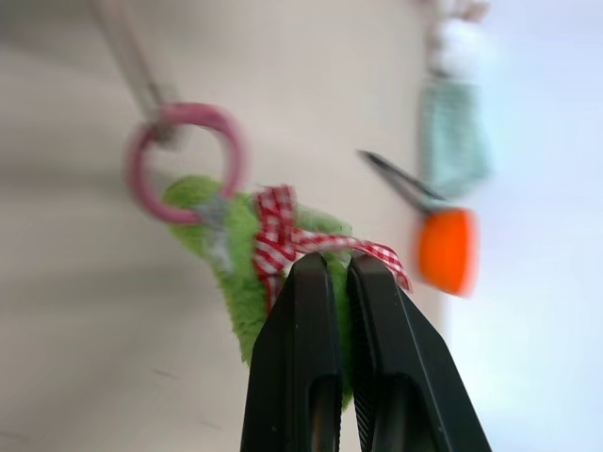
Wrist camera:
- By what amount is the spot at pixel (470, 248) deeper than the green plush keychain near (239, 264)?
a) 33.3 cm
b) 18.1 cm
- a
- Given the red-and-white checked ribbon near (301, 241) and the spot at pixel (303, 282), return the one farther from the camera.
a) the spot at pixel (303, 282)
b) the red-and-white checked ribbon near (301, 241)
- b
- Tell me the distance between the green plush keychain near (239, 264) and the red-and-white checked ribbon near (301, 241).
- 1.7 cm.
